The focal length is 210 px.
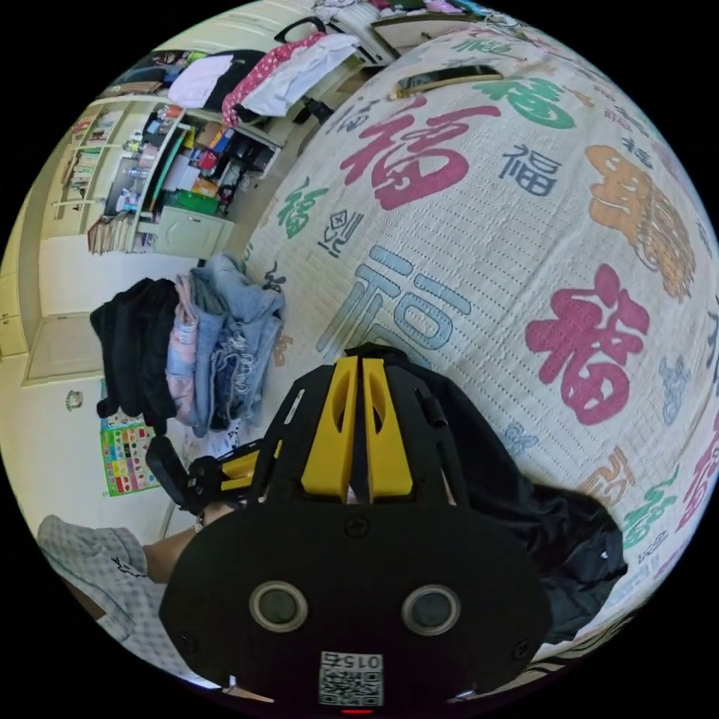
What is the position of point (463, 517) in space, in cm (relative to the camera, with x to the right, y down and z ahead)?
(2.8, 4.2, 4.5)

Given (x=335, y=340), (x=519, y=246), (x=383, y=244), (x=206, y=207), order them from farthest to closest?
(x=206, y=207) → (x=335, y=340) → (x=383, y=244) → (x=519, y=246)

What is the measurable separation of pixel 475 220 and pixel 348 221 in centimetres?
14.0

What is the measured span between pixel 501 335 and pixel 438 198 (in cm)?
13.8

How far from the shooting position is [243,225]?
1.237 meters

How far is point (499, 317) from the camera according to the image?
0.139m

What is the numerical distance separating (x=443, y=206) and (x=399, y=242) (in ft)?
0.179

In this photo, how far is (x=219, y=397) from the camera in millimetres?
275

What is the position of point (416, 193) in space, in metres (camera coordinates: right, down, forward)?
(0.054, -0.169, 0.163)

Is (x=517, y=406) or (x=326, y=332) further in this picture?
(x=326, y=332)

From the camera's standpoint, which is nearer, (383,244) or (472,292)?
(472,292)

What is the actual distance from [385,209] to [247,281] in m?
0.210

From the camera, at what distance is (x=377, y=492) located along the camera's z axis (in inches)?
2.30

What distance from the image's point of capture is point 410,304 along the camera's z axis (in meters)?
0.179

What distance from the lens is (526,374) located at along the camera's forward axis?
129 mm

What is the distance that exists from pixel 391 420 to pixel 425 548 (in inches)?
1.87

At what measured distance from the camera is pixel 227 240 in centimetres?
138.7

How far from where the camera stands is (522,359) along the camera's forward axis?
5.14 inches

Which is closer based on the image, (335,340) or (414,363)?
(414,363)

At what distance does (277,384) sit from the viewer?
0.969 ft

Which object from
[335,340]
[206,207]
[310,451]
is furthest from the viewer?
[206,207]

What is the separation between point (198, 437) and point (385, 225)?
425 millimetres

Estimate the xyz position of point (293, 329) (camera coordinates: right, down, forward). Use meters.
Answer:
(-0.089, -0.047, 0.267)
